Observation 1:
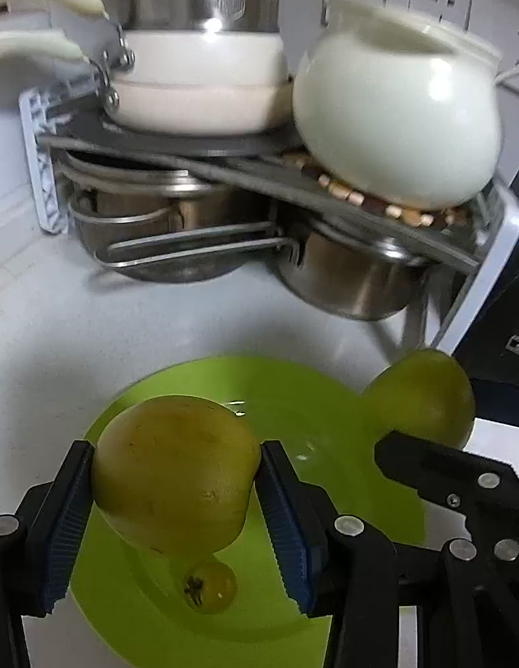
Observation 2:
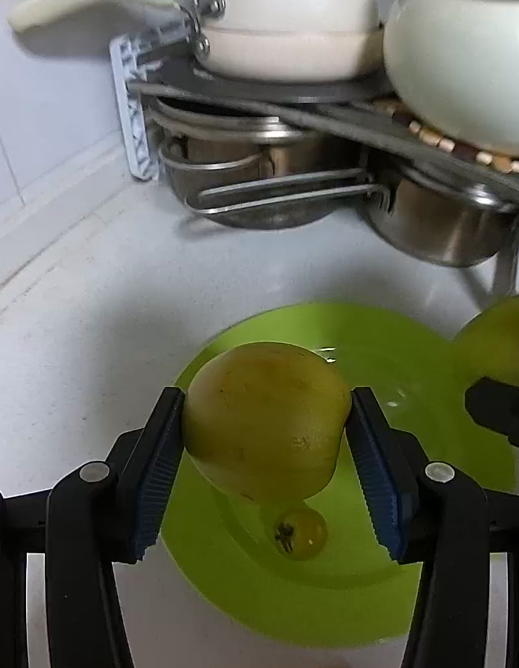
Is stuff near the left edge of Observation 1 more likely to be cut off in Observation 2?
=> No.
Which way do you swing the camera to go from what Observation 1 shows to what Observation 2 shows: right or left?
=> Left.
